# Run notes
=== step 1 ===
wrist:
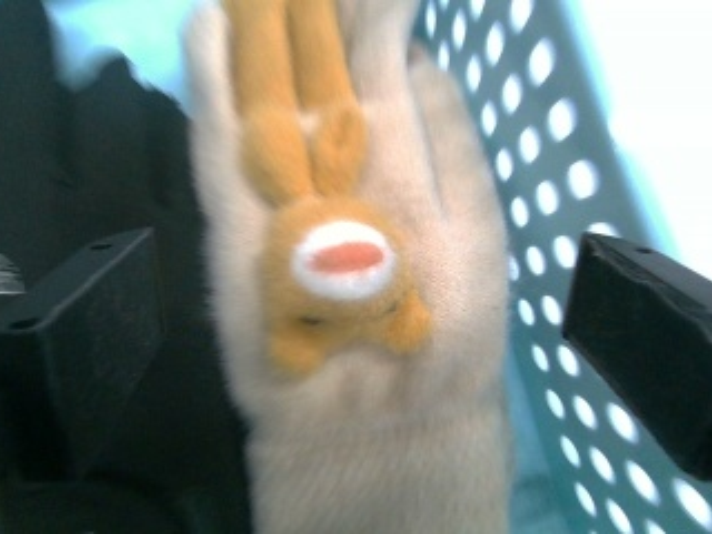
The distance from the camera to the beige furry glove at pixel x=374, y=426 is 0.127 m.
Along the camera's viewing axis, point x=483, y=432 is 0.131 m out.
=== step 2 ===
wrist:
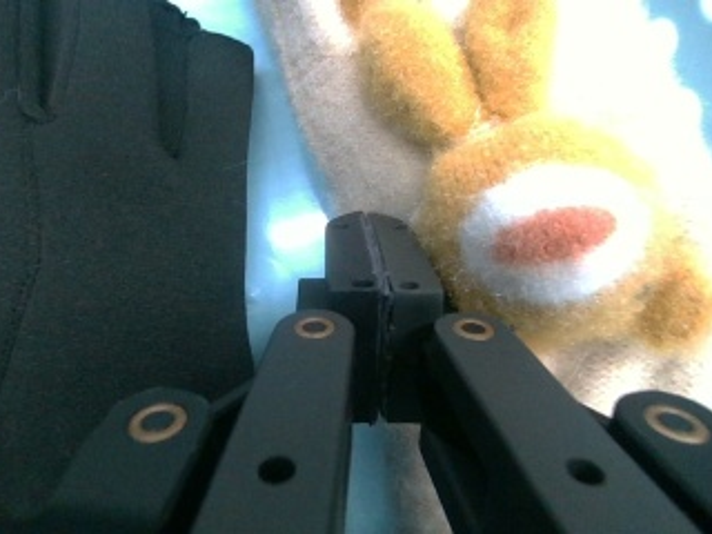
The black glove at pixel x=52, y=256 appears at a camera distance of 0.110 m.
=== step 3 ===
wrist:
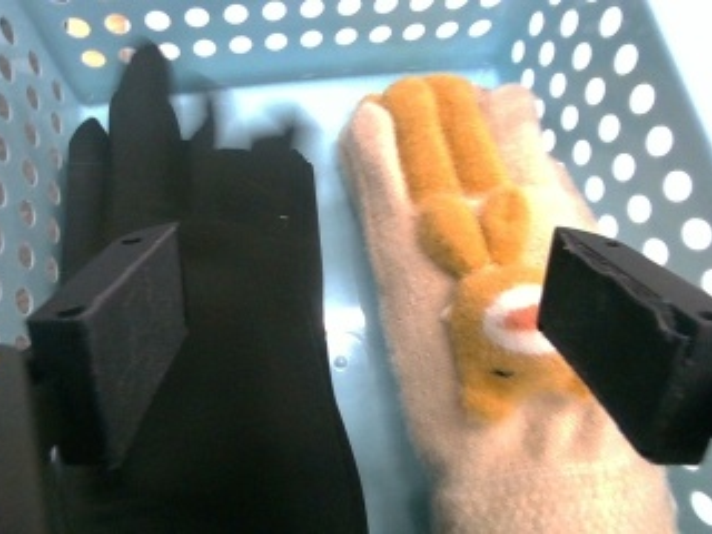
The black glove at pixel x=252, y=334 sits 0.173 m from the camera.
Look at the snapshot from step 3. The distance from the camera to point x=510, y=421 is 0.142 m.
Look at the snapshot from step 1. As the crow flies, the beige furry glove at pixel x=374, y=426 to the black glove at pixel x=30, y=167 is 0.139 m.
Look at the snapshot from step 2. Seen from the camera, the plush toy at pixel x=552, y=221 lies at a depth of 0.103 m.
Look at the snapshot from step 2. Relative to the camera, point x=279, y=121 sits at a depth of 0.130 m.
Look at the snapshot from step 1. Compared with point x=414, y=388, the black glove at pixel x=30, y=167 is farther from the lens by 0.028 m.
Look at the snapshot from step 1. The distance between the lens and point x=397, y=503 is 0.126 m.
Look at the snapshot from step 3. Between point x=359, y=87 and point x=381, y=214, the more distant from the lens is point x=359, y=87.
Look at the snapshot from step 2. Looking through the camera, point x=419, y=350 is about 0.087 m away.
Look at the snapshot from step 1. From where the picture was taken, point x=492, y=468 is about 0.132 m away.
